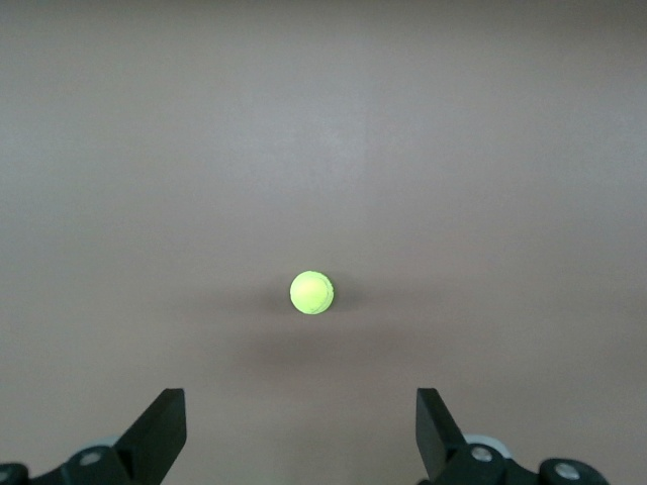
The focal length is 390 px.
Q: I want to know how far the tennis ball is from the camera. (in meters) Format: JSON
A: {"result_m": 0.583}
